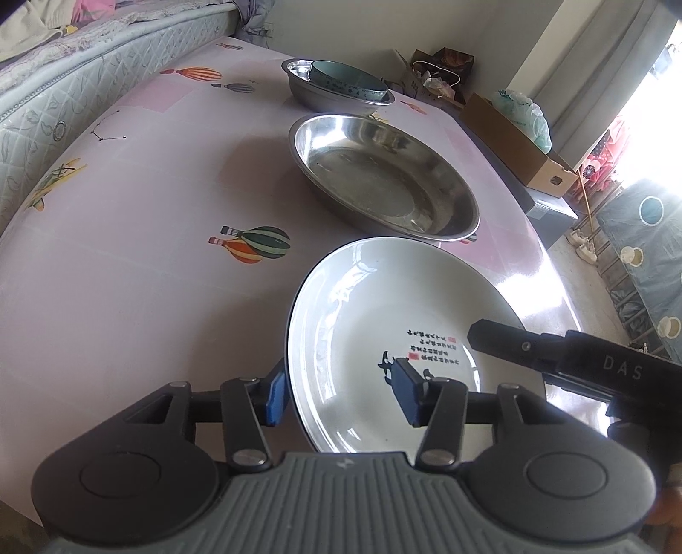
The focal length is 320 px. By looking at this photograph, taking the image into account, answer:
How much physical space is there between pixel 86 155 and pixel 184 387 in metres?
0.264

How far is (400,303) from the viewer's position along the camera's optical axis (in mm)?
205

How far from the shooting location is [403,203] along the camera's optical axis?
309 mm

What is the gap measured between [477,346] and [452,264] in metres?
0.080

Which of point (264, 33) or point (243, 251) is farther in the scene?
point (264, 33)

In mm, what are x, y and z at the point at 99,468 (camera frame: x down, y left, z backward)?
(38, 53, -45)

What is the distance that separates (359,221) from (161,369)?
0.560 ft

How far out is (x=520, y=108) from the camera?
82.8 centimetres

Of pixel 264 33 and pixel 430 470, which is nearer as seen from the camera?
pixel 430 470

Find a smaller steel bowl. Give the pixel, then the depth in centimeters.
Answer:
(307, 92), 34.9 centimeters

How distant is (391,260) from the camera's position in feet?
0.679

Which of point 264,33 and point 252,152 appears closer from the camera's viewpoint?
point 252,152

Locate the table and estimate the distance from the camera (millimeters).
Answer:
(128, 239), 178 millimeters

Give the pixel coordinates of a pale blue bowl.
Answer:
(348, 81)

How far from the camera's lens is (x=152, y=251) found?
0.595ft

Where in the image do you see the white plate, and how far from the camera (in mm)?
[384,324], 194 mm

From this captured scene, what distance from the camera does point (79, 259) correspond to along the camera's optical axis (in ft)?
0.505

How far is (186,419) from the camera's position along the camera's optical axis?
0.235 feet

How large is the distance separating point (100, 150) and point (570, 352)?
1.233 feet

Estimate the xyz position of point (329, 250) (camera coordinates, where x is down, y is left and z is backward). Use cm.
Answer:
(-3.1, 1.1, -23.8)

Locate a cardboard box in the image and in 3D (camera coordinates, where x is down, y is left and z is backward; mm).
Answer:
[512, 137], at (-474, -516, -794)

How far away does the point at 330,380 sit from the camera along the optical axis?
0.523 feet
